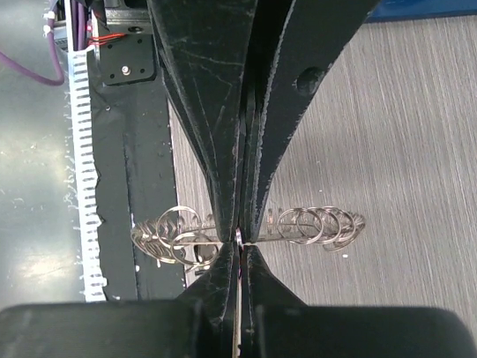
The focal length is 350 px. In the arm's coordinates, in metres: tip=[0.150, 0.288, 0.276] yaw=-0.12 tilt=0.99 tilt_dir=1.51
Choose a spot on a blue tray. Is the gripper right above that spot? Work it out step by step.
Blue tray: pixel (421, 11)
Where the gripper would land: (265, 248)
Error right in the image ≈ 0.185 m
Error up in the image ≈ 0.279 m
Image right, in the arm's axes = (cos(yaw), sin(yaw)) = (cos(-0.12), sin(-0.12)) = (0.993, -0.120)
Image up, in the arm's axes = (-sin(yaw), cos(yaw)) = (0.120, 0.993)
Move = error right · image right + error up · image up = 0.185 · (0.993, -0.120) + 0.279 · (0.120, 0.993) = (0.217, 0.255) m
Target = tip + move = (0.150, 0.288) + (0.217, 0.255) = (0.367, 0.543) m
Distance to move = √(0.217² + 0.255²) = 0.335 m
Lined up (within 0.02 m)? 0.335 ≥ 0.02, so no
